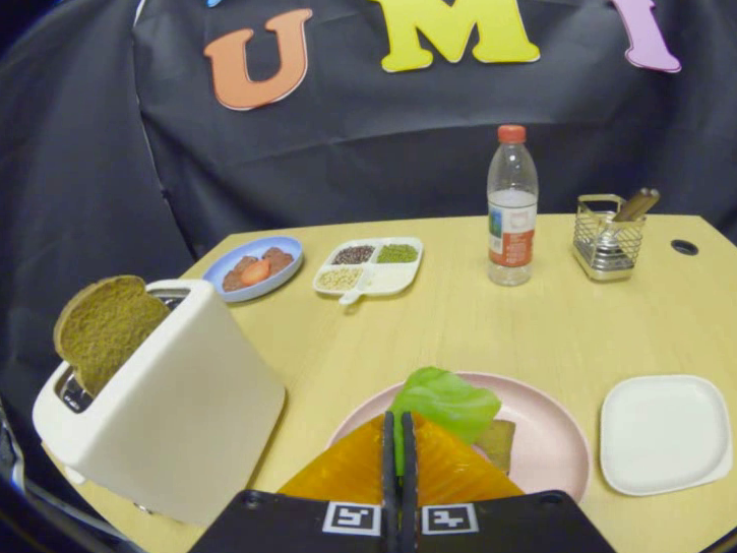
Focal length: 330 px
1. 40 centimeters: is the pink plate at (555, 436) farther than that from the camera? Return a boolean.
False
2. Where along the depth axis is the spot at pixel (607, 283), counting from the camera (centimeters)?
Around 37.3 centimeters.
3. Is the spot at pixel (444, 192) at a shallower depth than the spot at pixel (519, 417)? Return a boolean.
False
4. Of the spot at pixel (514, 197) and the spot at pixel (513, 456), which sits deeper in the scene?
The spot at pixel (514, 197) is farther.
5. please estimate depth for the spot at pixel (255, 391)
Answer in centimeters.
I'd estimate 26.2 centimeters.
6. how far is the pink plate at (555, 436) from the spot at pixel (255, 391) in real life
Answer in centimeters.
Around 25.7 centimeters, point to point.
7. From this vantage point, how far off is the spot at pixel (273, 403) (centimeters)?
Approximately 28.2 centimeters.
